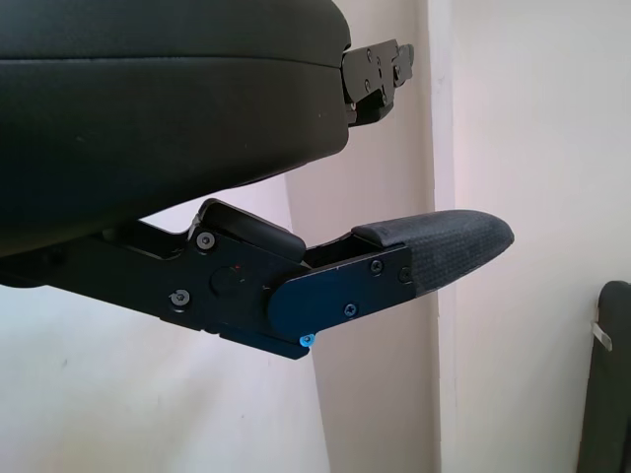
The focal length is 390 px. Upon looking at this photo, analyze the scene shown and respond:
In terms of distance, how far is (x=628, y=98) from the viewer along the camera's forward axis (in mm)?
613

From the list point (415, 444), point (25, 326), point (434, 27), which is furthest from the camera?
point (415, 444)

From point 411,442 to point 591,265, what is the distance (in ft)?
1.68

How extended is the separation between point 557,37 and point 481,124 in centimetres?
16.3

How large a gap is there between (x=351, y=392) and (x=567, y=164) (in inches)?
23.09

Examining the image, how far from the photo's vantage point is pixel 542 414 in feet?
2.74

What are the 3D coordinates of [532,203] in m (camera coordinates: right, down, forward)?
(0.386, -0.052, 0.679)

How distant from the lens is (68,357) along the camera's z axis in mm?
186

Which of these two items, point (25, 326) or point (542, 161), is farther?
point (542, 161)

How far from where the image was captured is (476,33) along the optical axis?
596 mm

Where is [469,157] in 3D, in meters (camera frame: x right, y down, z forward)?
(0.265, -0.129, 0.658)

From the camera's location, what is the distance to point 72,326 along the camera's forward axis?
0.19 m

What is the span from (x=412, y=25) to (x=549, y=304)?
575mm

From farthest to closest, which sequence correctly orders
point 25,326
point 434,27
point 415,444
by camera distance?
point 415,444
point 434,27
point 25,326

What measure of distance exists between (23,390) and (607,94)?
2.617 ft

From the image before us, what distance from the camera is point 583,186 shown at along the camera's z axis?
2.181 ft

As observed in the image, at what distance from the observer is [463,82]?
0.62 m

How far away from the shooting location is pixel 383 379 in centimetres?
77.8

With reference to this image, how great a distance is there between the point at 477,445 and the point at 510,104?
735 mm

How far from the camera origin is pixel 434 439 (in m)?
0.83

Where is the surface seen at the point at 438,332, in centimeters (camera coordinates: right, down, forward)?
(23.5, 19.0, 73.5)

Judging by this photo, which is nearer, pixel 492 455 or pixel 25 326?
pixel 25 326
